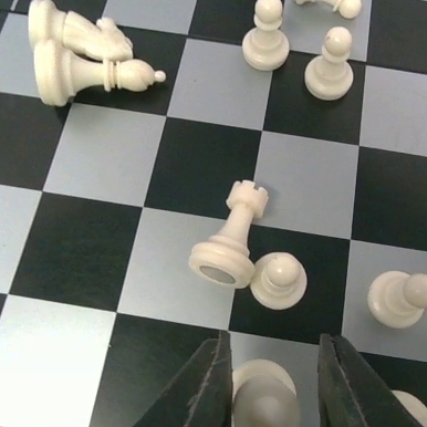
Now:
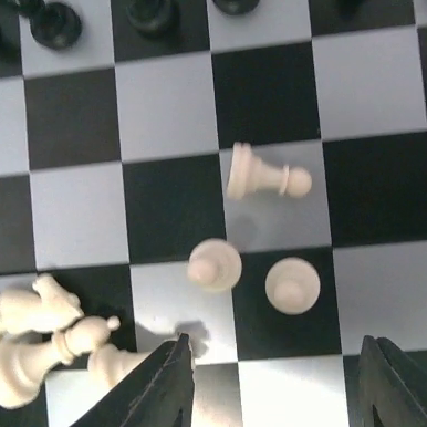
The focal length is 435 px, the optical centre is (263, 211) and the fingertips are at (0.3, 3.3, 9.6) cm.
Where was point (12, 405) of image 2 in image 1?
[48, 98]
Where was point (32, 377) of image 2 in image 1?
[74, 84]
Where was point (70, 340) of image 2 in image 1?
[118, 69]
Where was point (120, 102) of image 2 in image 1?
out of view
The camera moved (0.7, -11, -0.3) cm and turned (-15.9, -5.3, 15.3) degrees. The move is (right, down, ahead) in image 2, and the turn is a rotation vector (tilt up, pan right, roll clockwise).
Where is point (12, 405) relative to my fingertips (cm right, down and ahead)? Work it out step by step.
Same point in image 1: (48, 98)
Lens distortion: small
Without the rotation = (48, 98) rotated by (15.9, 5.3, -15.3) degrees = (38, 28)
Disparity in y = 28 - 405 = -377 px
Pixels from centre = 28 - 211 = -183 px
Depth = (focal length * move down - pixels from centre * move ahead) / disparity = (435 * (-11) - (-183) * (-0.3)) / (-377) = (-4785 - 54.9) / (-377) = -4839.9 / (-377) = 12.8 cm
Right of the camera = (x - centre x) * depth / focal length = (12 - 263) * 12.8 / 435 = -7.4 cm
Down from the camera = (y - centre y) * depth / focal length = (405 - 211) * 12.8 / 435 = 5.7 cm
From the fingertips = (right, down, depth) - fingertips = (-7.4, 5.7, 12.8) - (0.3, 3.3, 9.6) = (-7.7, 2.4, 3.2) cm
Between the fingers? no
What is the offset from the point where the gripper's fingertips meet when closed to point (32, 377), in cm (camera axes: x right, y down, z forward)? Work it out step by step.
Same point in image 1: (74, 84)
Lens distortion: small
Without the rotation = (74, 84) rotated by (15.9, 5.3, -15.3) degrees = (57, 4)
Disparity in y = 4 - 377 = -373 px
Pixels from centre = 4 - 211 = -207 px
Depth = (focal length * move down - pixels from centre * move ahead) / disparity = (435 * (-11) - (-207) * (-0.3)) / (-373) = (-4785 - 62.1) / (-373) = -4847.1 / (-373) = 13.0 cm
Right of the camera = (x - centre x) * depth / focal length = (32 - 263) * 13.0 / 435 = -6.9 cm
Down from the camera = (y - centre y) * depth / focal length = (377 - 211) * 13.0 / 435 = 5.0 cm
From the fingertips = (right, down, depth) - fingertips = (-6.9, 5.0, 13.0) - (0.3, 3.3, 9.6) = (-7.2, 1.7, 3.4) cm
Between the fingers? no
